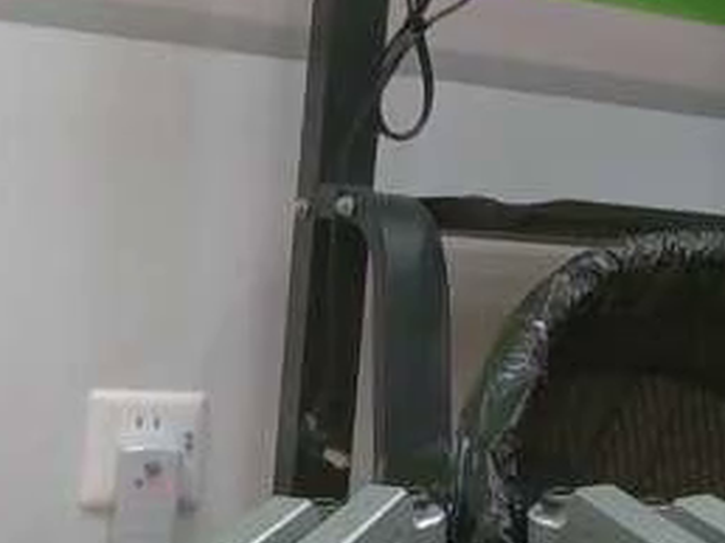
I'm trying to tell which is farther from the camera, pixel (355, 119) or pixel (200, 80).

pixel (200, 80)

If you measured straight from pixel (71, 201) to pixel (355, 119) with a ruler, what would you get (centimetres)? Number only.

22.4

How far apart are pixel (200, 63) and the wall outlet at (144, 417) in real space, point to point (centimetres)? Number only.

26.4

